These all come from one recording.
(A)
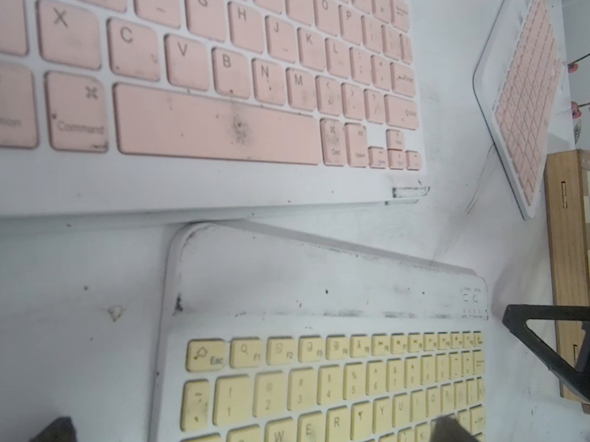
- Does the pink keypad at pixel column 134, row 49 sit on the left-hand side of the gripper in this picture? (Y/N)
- Y.
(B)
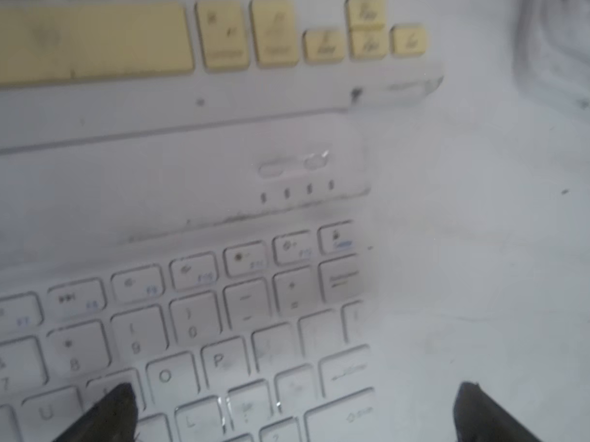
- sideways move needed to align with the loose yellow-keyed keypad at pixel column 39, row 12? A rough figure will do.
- Probably 7 cm left.
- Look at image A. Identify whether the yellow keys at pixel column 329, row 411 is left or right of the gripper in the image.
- Right, judging by the image.
